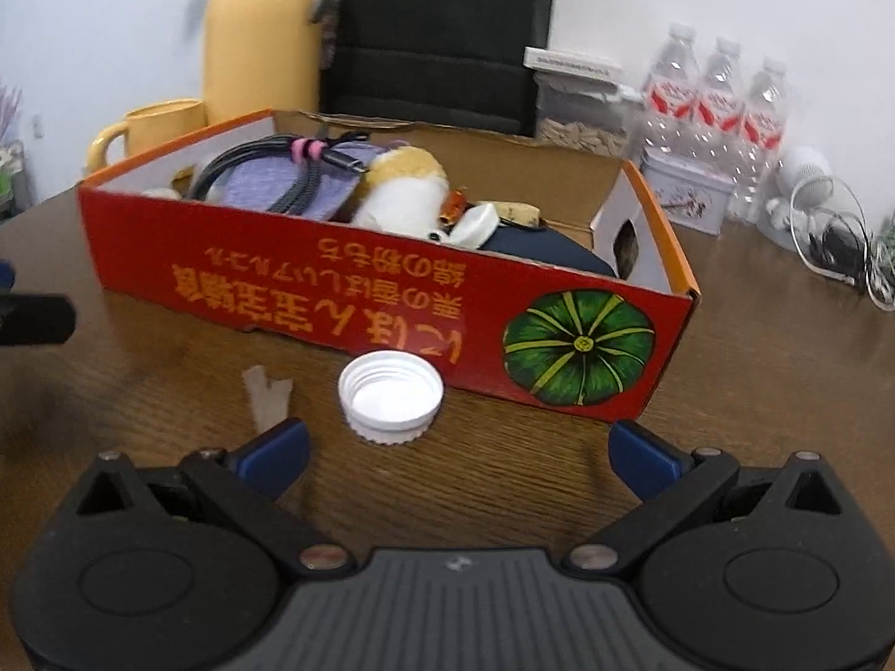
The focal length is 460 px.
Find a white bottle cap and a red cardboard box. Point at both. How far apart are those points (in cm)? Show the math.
White bottle cap: pixel (391, 397), depth ≈ 17.3 cm
Red cardboard box: pixel (335, 288), depth ≈ 18.4 cm
Difference in the image plane ≈ 4.9 cm
Depth difference = 18.4 − 17.3 = 1.1 cm
Distance = √(difference in the image plane² + depth difference²) = √(4.9² + 1.1²) = 5.0 cm
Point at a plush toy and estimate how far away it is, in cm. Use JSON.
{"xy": [404, 194], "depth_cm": 24.2}
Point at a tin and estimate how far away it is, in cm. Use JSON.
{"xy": [685, 189], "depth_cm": 42.9}
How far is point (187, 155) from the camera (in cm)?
28.0
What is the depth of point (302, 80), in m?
0.431
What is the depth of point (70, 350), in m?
0.181
